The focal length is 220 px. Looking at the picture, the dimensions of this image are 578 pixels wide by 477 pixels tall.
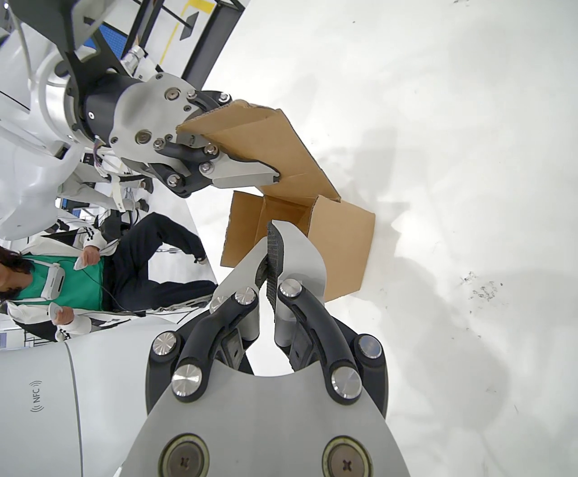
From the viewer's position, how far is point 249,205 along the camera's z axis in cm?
20.5

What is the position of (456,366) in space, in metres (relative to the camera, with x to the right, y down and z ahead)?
(0.155, 0.104, 0.165)

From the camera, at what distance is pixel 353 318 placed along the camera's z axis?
22.7 cm

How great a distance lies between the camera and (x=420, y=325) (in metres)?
0.185

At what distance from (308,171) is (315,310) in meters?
0.095

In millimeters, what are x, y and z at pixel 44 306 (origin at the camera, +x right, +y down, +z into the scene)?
(-919, 271, 878)

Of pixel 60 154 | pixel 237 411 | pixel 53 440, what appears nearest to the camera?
pixel 237 411

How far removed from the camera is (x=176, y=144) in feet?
0.464

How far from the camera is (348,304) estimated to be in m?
0.232

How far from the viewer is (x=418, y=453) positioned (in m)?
0.175

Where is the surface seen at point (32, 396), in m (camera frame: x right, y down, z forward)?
(-0.280, 0.185, 0.243)

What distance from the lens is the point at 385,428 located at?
51 millimetres

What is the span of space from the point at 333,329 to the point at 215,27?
1563 millimetres

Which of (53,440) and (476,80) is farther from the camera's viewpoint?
(53,440)

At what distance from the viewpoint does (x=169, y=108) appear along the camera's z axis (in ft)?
0.481

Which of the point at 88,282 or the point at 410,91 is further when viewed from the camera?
the point at 88,282

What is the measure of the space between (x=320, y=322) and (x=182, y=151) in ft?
0.431

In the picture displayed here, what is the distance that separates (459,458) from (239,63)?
0.605 meters

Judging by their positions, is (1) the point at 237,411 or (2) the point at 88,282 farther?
(2) the point at 88,282

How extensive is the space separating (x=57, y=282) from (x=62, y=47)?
1157mm

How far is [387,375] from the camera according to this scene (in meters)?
0.067

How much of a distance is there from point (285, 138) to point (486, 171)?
0.175m

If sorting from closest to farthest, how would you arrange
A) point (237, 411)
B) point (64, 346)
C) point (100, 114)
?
point (237, 411)
point (100, 114)
point (64, 346)
